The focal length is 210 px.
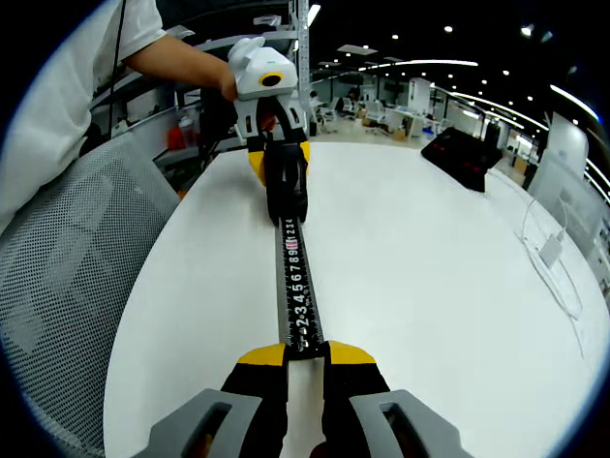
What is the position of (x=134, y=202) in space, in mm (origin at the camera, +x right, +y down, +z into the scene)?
(-257, -44, 227)

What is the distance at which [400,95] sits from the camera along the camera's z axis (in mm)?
4398

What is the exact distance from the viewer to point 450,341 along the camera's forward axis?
0.370ft

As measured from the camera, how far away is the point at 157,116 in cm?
84.8

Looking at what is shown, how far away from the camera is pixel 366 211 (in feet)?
0.846

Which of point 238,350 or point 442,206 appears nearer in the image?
point 238,350

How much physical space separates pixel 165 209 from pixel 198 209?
0.075 metres

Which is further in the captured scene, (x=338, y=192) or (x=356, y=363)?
(x=338, y=192)

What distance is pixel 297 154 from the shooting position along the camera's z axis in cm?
21.6

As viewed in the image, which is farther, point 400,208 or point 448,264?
point 400,208

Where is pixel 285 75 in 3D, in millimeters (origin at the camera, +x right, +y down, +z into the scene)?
(-26, -203, 212)

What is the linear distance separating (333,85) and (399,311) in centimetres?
607.8

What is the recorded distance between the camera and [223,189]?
0.334 meters

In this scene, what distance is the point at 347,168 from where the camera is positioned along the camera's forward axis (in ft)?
1.262

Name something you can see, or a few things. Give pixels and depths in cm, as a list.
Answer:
- case [286, 179]: 21.5 cm

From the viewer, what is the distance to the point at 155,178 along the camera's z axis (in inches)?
10.58

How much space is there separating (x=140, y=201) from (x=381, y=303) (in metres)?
0.346

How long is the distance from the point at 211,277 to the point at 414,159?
0.536m
